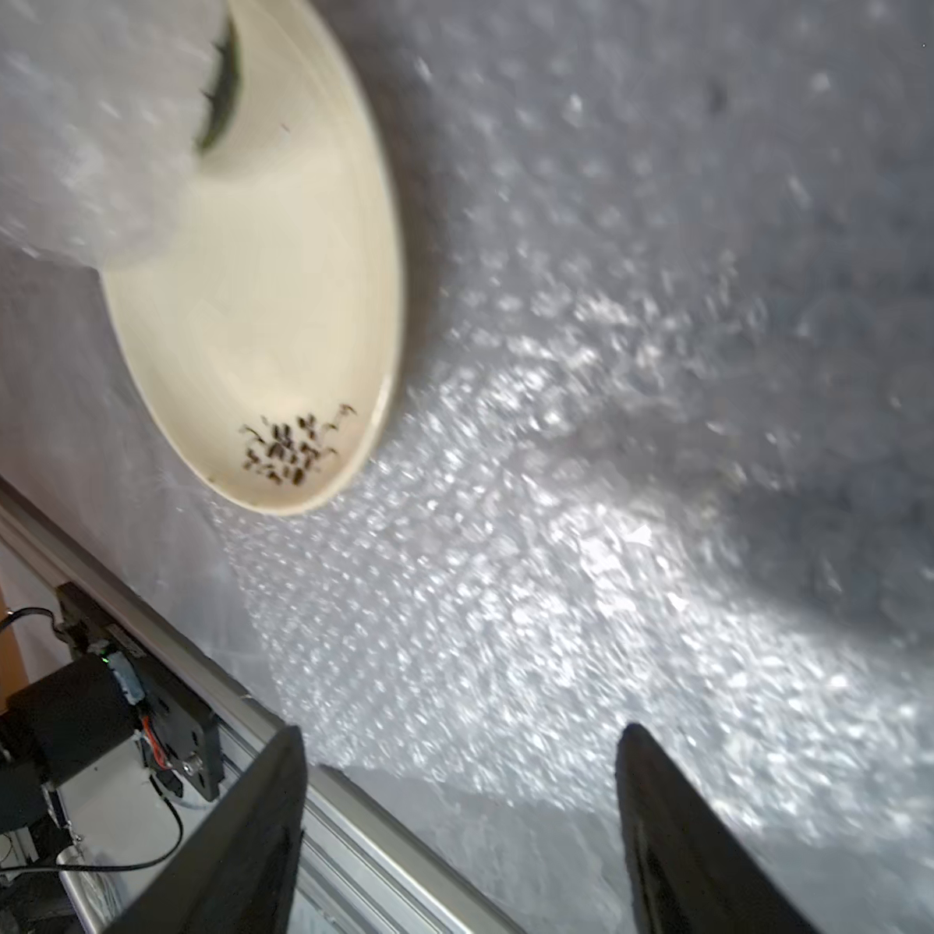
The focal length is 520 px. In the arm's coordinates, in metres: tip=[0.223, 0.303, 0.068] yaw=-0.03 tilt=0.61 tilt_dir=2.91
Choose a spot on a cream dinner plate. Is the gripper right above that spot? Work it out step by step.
Cream dinner plate: pixel (263, 323)
Spot straight below the gripper: (595, 589)
Error right in the picture: about -0.125 m
Error up in the picture: about 0.058 m
Picture right, in the arm's axes = (cos(yaw), sin(yaw)) = (cos(-0.03), sin(-0.03)) = (1.000, -0.030)
Picture up, in the arm's axes = (-sin(yaw), cos(yaw)) = (0.030, 1.000)
Move = error right * picture right + error up * picture up = -0.125 * (1.000, -0.030) + 0.058 * (0.030, 1.000) = (-0.123, 0.062) m
Goal = tip + move = (0.223, 0.303) + (-0.123, 0.062) = (0.100, 0.365) m
Distance to move = sqrt((-0.123)^2 + 0.062^2) = 0.138 m
Lined up (within 0.02 m)? 0.138 >= 0.02, so no
